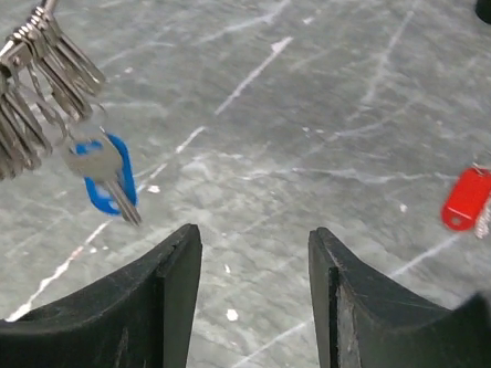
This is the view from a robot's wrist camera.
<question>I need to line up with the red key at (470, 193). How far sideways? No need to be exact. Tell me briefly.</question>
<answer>Should be 132 millimeters right.</answer>
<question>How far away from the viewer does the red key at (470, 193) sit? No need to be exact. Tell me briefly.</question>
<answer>282 millimeters, roughly.</answer>
